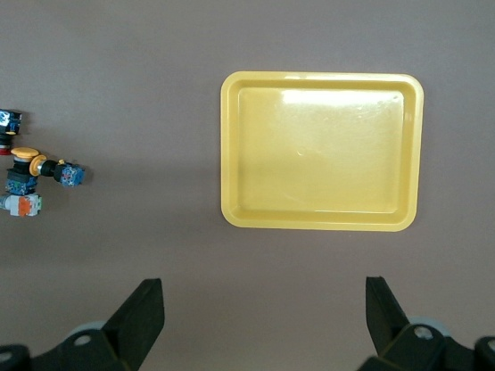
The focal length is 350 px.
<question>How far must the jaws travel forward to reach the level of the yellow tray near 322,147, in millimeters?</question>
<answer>442 millimeters.</answer>
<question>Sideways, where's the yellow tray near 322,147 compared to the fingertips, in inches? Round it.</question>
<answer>Right: 3 inches.</answer>
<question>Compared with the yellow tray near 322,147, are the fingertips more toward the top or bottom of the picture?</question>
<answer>Bottom.</answer>
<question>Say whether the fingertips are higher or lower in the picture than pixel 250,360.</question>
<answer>Higher.</answer>
